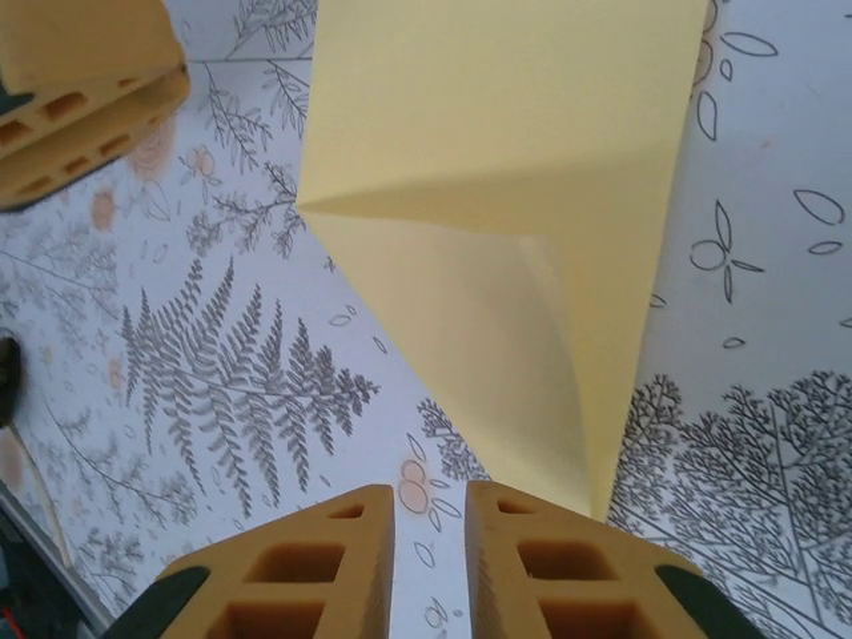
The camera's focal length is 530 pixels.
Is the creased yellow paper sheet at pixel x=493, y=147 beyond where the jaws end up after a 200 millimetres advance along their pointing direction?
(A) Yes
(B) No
B

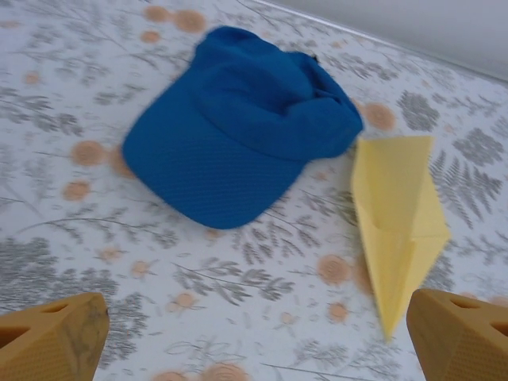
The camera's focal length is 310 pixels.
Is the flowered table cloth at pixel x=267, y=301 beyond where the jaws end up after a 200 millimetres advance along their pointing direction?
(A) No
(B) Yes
A

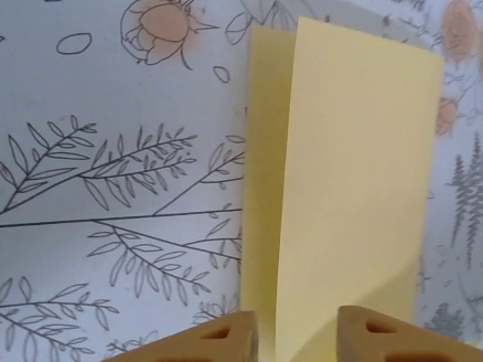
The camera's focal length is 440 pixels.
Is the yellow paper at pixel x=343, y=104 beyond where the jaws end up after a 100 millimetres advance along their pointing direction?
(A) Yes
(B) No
B

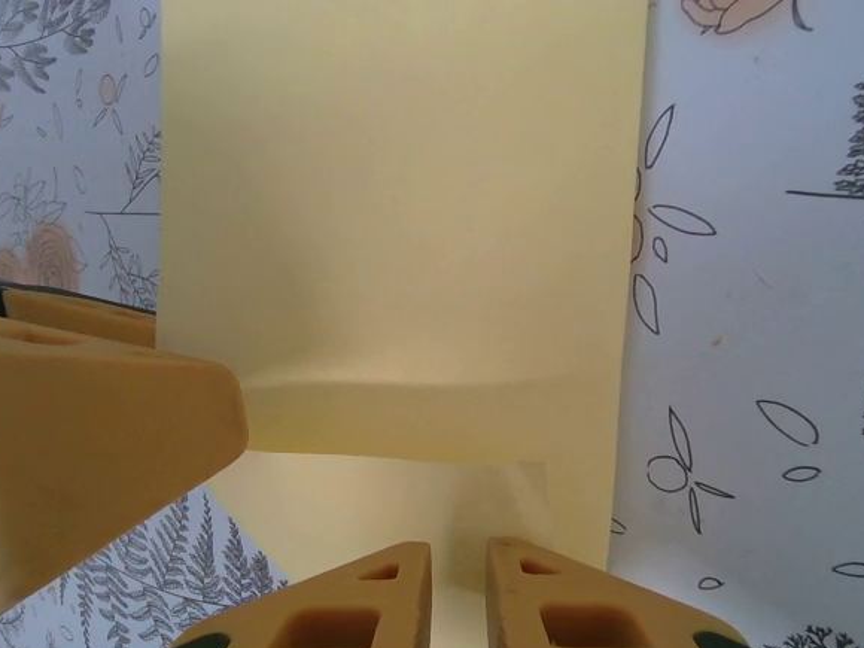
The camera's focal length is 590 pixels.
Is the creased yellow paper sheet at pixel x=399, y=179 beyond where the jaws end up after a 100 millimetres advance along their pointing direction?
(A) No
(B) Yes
A

